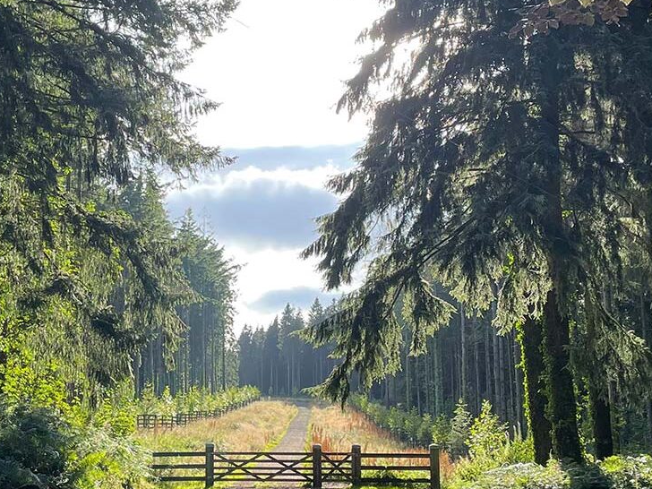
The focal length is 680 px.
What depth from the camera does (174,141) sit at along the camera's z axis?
1692 cm

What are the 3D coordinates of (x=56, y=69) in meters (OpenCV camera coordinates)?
(-6.41, -4.18, 15.72)

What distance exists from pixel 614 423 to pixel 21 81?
2231cm

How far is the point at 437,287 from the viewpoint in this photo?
2408 inches

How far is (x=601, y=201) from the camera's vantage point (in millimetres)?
13355

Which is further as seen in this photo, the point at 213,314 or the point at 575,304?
the point at 213,314

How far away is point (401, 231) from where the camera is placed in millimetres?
14701

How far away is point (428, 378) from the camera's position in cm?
5824

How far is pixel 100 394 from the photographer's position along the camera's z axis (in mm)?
15602

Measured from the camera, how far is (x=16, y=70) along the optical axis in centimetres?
1460

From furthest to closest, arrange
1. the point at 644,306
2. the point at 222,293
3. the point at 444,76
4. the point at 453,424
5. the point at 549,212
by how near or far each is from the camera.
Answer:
the point at 222,293
the point at 453,424
the point at 644,306
the point at 444,76
the point at 549,212

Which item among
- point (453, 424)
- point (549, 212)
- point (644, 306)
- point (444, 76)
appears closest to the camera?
point (549, 212)

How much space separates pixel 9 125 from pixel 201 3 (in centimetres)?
609

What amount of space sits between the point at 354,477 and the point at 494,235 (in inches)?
395

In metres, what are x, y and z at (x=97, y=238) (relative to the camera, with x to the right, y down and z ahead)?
(-5.44, -0.14, 15.75)

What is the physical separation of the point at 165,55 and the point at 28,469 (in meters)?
10.8

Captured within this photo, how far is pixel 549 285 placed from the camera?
557 inches

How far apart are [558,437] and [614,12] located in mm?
11682

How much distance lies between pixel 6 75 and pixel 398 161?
28.8 ft

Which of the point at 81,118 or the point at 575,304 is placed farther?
the point at 81,118

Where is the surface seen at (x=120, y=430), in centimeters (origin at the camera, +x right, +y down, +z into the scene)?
(-570, 515, 1843)

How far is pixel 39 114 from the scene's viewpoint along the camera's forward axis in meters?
15.0

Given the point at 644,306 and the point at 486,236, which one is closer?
the point at 486,236
